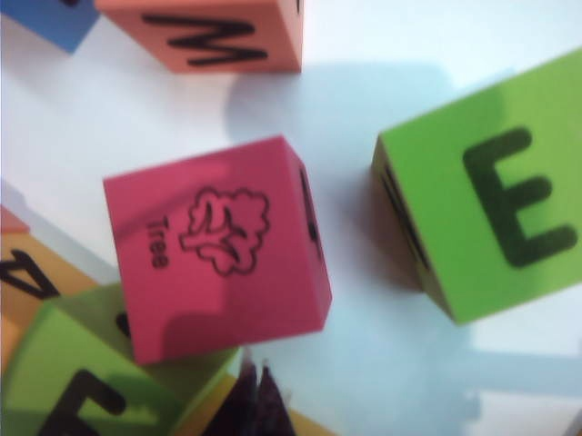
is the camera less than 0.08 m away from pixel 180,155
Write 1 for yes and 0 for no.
0
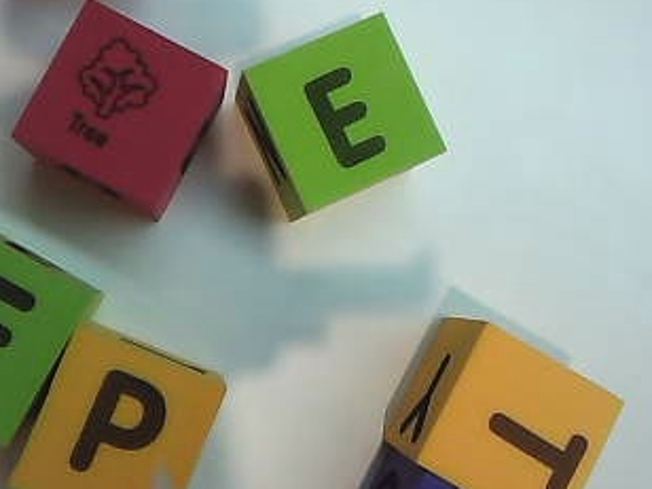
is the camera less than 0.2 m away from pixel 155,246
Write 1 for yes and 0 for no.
0
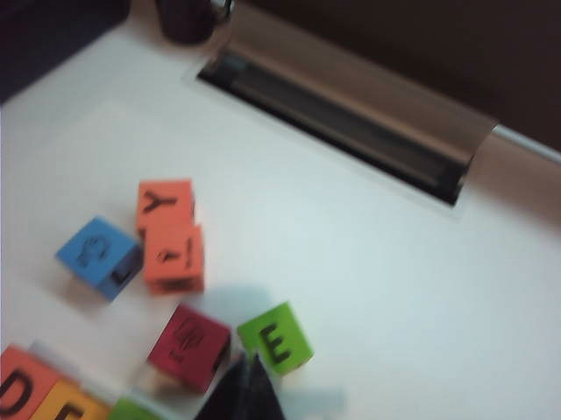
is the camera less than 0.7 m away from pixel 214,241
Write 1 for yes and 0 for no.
1
